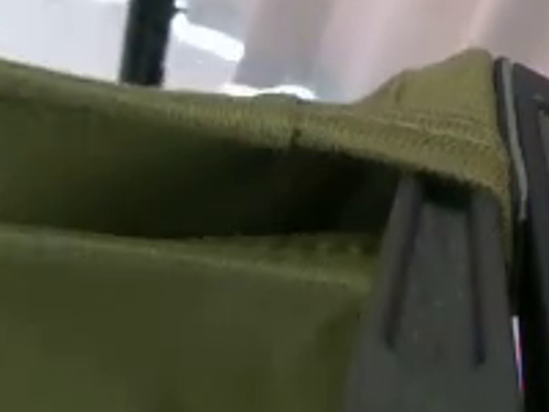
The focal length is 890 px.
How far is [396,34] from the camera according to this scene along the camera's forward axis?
4.830 ft

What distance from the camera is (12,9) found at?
1722mm

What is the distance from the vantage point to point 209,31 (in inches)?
69.27

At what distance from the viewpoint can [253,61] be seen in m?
1.668
